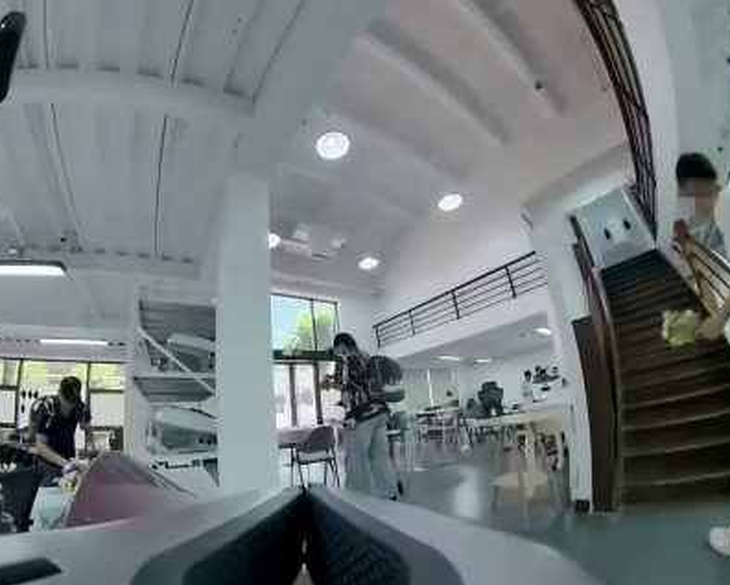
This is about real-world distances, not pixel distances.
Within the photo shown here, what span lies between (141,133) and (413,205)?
718.4cm

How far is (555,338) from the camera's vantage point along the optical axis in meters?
5.09

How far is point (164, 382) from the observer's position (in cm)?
131.4

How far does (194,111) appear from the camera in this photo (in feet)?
4.09

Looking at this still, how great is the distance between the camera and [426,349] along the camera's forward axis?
24.291 ft

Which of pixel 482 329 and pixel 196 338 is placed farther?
pixel 482 329

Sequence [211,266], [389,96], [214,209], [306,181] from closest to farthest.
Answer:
[214,209]
[211,266]
[389,96]
[306,181]

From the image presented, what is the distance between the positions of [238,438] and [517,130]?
8.06 meters

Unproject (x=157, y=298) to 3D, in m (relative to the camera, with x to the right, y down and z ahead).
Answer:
(-1.114, -0.012, 1.269)

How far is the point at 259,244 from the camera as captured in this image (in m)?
1.51

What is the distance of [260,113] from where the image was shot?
1.37 m

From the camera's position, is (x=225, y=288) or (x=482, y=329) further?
(x=482, y=329)

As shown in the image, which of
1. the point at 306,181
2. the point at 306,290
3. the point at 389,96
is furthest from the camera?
the point at 306,290

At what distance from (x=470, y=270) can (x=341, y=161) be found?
3.96 metres

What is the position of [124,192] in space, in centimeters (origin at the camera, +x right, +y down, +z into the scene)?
(-180.0, -87.9, 168.6)

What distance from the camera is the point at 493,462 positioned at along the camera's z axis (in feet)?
10.84

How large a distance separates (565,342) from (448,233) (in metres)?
6.28

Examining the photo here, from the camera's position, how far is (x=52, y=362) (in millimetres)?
3733

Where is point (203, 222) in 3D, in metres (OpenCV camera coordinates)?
(-1.423, -0.690, 2.285)

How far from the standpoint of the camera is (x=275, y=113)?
1366 millimetres

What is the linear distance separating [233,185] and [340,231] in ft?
20.70

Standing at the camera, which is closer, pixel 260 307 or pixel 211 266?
pixel 260 307

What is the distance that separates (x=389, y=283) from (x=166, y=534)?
8892 mm
